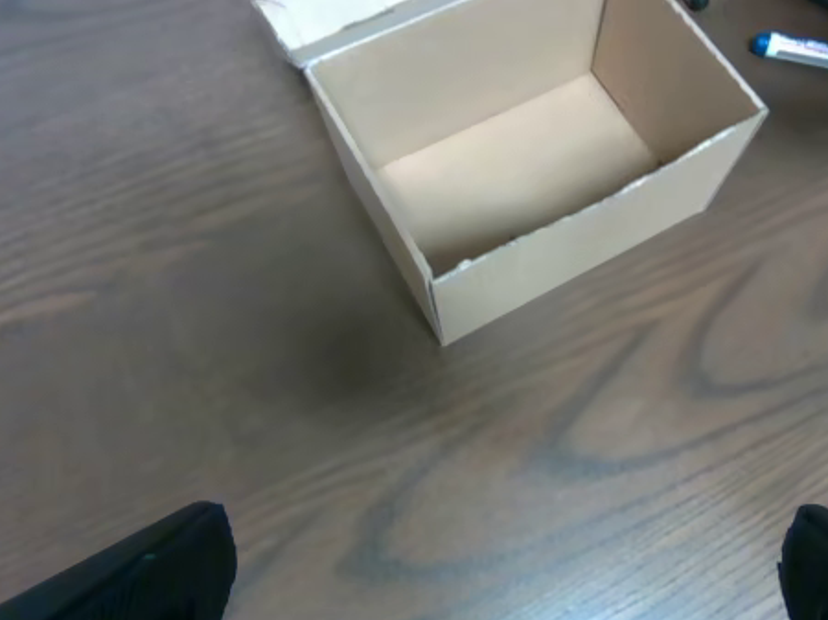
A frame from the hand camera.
In a per-half count of items, which half's total, right or left, does the box at <545, 114> not add to?

Left

Pushing the box at <545, 114> leftward: does that bring it nearer the image centre?

Yes

